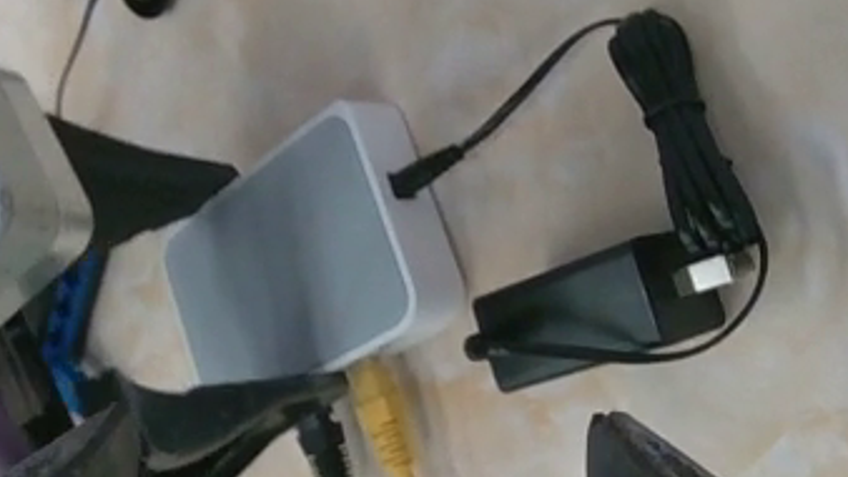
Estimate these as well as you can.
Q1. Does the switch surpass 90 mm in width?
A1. no

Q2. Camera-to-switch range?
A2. 324 mm

